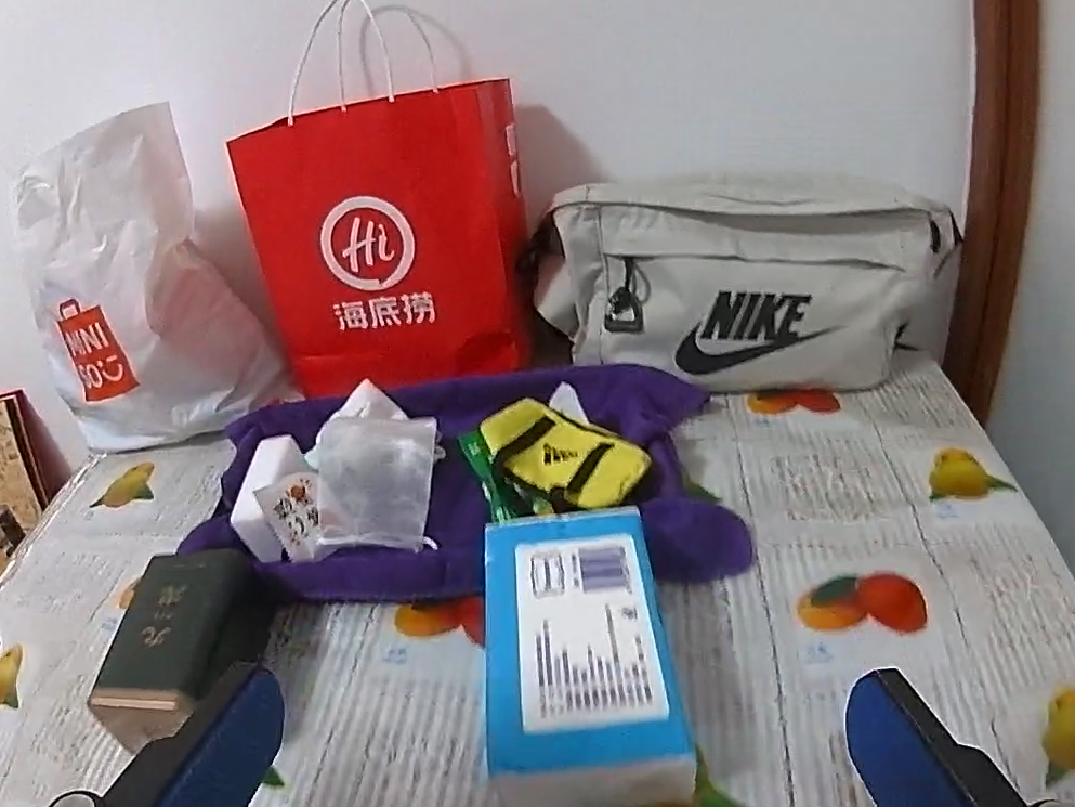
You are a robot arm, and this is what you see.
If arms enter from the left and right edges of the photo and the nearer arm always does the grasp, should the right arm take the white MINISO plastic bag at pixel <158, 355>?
no
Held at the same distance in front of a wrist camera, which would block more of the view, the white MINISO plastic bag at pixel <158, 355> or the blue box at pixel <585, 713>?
the white MINISO plastic bag
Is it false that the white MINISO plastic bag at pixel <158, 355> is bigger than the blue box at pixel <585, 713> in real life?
no
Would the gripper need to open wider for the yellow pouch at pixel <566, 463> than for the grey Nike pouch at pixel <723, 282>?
no
